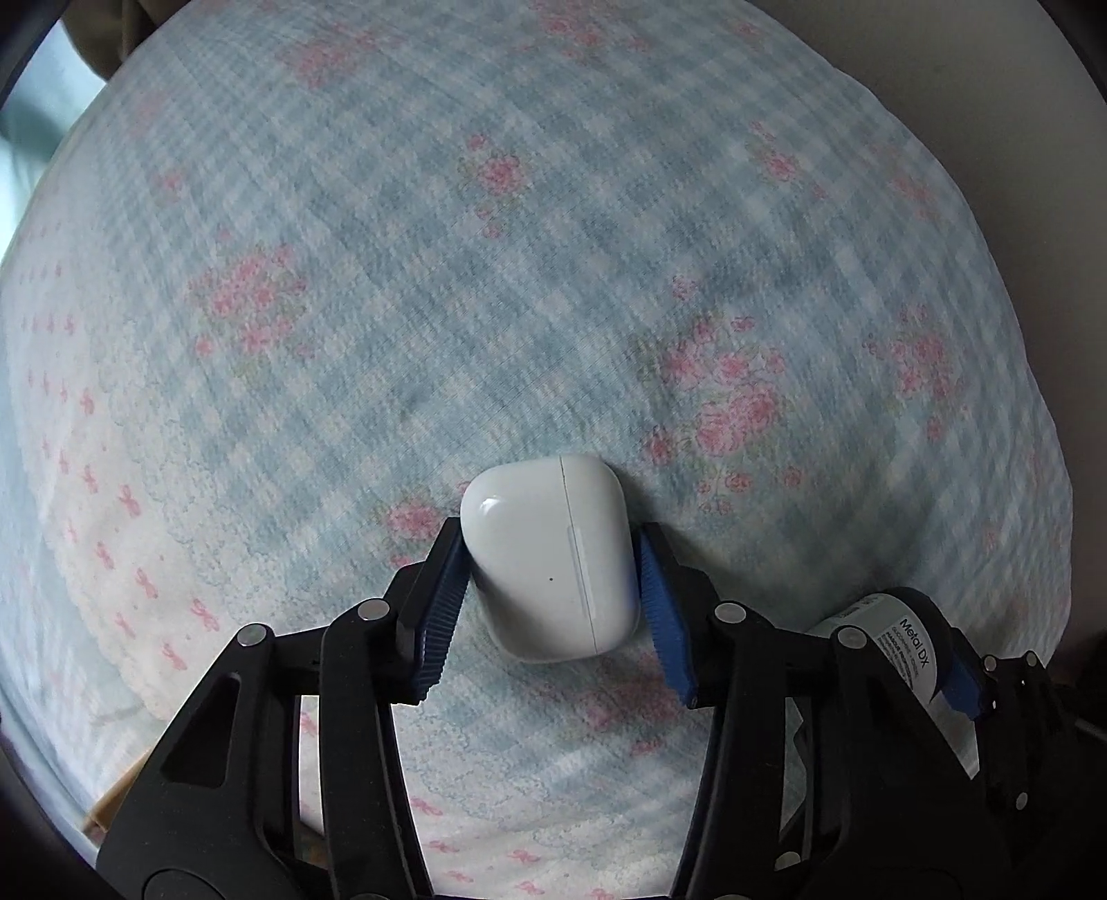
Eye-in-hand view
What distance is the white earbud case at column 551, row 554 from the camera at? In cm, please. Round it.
I'd estimate 10 cm.
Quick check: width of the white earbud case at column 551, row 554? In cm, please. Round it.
Close to 4 cm.
